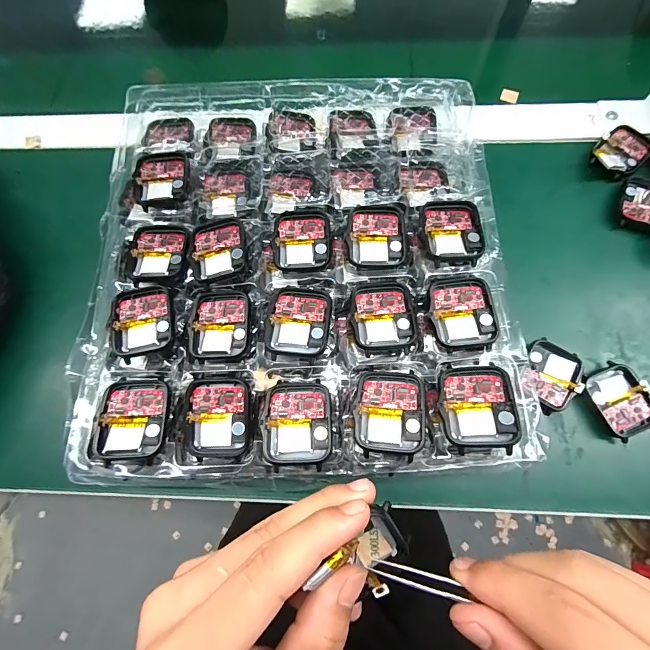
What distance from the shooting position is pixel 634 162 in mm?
288

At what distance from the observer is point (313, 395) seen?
201 millimetres

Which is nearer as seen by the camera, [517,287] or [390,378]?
[390,378]

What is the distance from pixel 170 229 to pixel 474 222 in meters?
0.207

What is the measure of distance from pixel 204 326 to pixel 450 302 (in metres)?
0.155

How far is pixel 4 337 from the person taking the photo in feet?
0.884

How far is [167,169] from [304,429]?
0.682ft

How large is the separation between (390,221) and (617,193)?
0.207m

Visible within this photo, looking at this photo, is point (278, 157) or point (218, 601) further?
point (278, 157)

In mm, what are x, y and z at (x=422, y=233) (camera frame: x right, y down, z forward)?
(62, -58, 222)

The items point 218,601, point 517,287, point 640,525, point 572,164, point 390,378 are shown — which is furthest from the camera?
point 640,525

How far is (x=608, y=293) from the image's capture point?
26.6 cm

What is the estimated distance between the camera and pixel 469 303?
215mm

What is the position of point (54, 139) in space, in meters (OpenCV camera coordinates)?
(-0.344, -0.236, 0.444)

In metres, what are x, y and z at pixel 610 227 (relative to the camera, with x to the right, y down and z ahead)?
(0.228, -0.078, 0.280)

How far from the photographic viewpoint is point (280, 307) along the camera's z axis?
0.215 m

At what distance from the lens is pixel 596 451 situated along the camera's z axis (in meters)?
0.236

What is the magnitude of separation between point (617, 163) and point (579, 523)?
0.919 m

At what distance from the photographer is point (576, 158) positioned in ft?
1.002

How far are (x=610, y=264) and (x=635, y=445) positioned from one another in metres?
0.134

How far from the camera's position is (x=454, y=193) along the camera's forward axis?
246 mm

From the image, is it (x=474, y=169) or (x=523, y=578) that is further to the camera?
(x=474, y=169)

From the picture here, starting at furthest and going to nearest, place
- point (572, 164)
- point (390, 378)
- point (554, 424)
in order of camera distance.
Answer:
point (572, 164), point (554, 424), point (390, 378)
